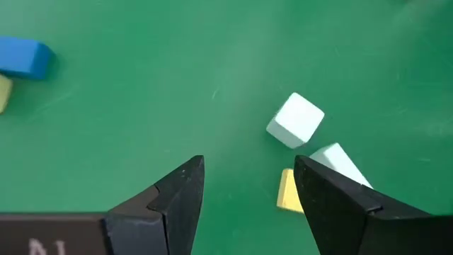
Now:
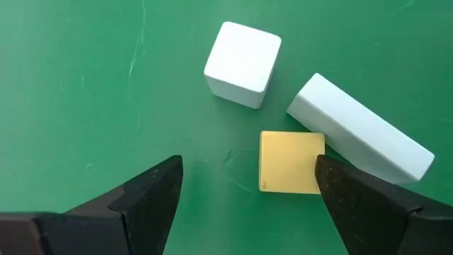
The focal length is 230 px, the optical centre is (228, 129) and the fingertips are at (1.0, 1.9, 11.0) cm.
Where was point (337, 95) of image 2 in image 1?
[345, 160]
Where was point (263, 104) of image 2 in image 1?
[297, 147]
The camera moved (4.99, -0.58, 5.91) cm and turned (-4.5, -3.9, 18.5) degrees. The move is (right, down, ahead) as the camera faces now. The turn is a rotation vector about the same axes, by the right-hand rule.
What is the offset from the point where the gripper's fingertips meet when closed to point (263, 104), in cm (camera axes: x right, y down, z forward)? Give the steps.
Match in image 1: (297, 147)
Lens distortion: small
Corrected for the turn = (297, 147) rotated by (4.5, 3.9, -18.5) degrees = (314, 104)
Parallax in x = 314 − 263 = 51 px
Pixels from centre = 314 − 228 = 86 px
Depth = (focal length × move right − pixels from centre × move ahead) ÷ parallax = (230 × 4.99 − 86 × 5.91) ÷ 51 = (1147.7 − 508.26) ÷ 51 = 639.44 ÷ 51 = 12.5 cm
Right of the camera = (x − centre x) × depth ÷ focal length = (263 − 228) × 12.5 ÷ 230 = 1.9 cm
Down from the camera = (y − centre y) × depth ÷ focal length = (104 − 129) × 12.5 ÷ 230 = -1.4 cm
Offset = (right, down, depth) − fingertips = (1.9, -1.4, 12.5) − (1.0, 1.9, 11.0) = (0.9, -3.3, 1.5) cm
Would closing now pinch that exact spot? no
